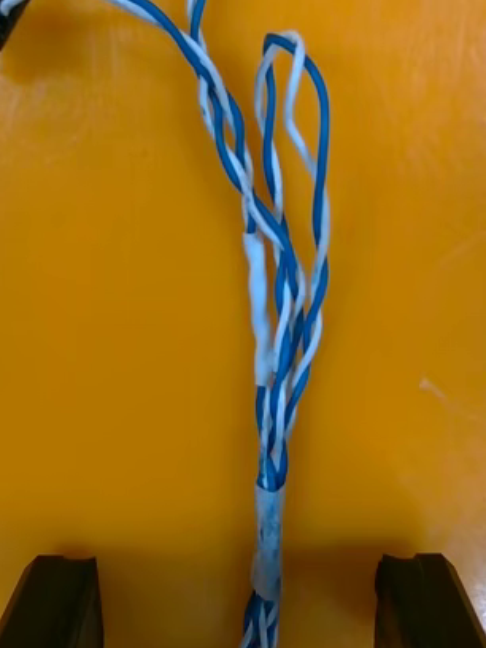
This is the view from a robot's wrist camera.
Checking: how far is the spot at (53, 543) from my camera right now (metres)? 0.108m
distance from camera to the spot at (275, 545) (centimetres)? 10.7cm
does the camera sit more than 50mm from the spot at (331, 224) yes
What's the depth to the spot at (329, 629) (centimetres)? 11.4cm
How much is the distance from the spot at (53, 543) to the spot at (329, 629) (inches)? 2.0in
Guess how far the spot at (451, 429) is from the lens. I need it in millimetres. 104mm
